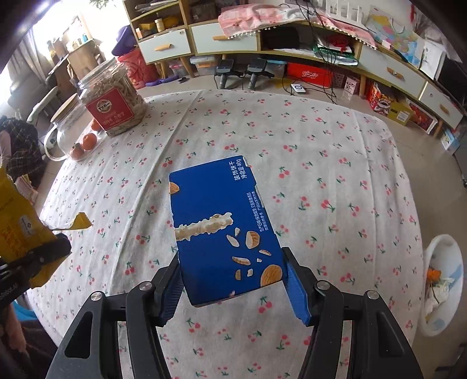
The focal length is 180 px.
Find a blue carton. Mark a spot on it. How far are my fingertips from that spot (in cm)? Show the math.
Where the fingertips would meet: at (236, 254), depth ≈ 12.9 cm
Blue carton: at (229, 247), depth ≈ 10.2 cm
Ahead = object depth - fingertip depth = 10.2 - 12.9 = -2.7 cm
Right of the fingertips ≈ -0.4 cm
Down from the fingertips ≈ -1.2 cm
Straight-line distance = √(ahead² + right² + down²) = √((-2.7)² + (-0.4)² + (-1.2)²) = 3.0 cm
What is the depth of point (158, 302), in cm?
6.5
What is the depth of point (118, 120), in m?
0.261
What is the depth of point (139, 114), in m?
0.282
